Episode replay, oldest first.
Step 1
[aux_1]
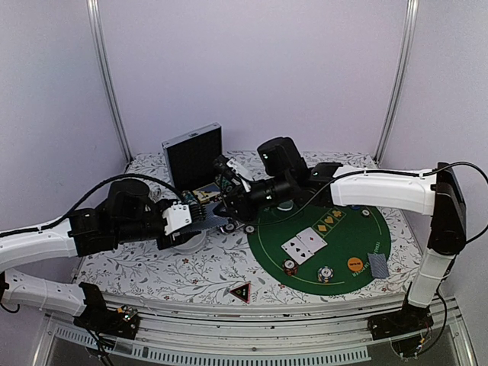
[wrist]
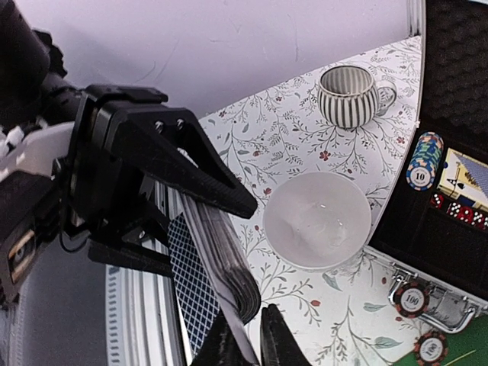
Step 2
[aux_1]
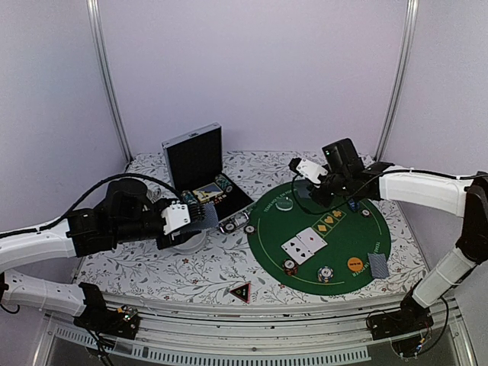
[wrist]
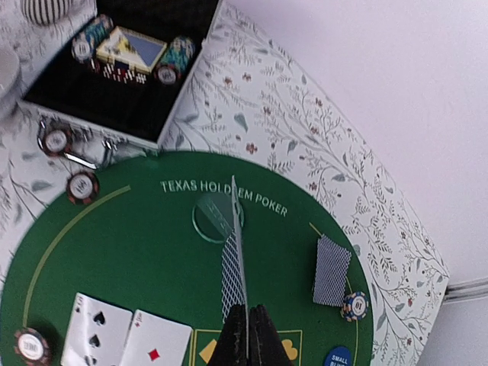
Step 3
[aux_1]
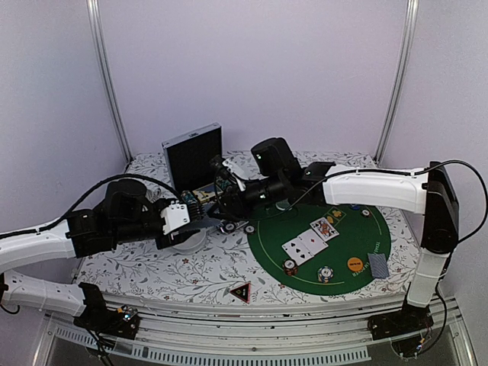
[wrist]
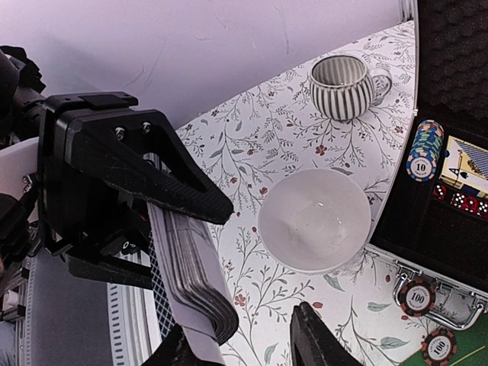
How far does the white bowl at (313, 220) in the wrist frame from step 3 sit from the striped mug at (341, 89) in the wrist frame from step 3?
181mm
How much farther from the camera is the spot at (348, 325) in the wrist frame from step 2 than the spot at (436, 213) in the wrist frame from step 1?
46mm
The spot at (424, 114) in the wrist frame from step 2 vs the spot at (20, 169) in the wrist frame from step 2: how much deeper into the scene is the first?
129mm
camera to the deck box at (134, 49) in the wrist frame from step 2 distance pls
319mm
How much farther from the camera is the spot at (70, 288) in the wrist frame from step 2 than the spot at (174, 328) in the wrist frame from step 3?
136mm
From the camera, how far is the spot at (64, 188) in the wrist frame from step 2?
245mm
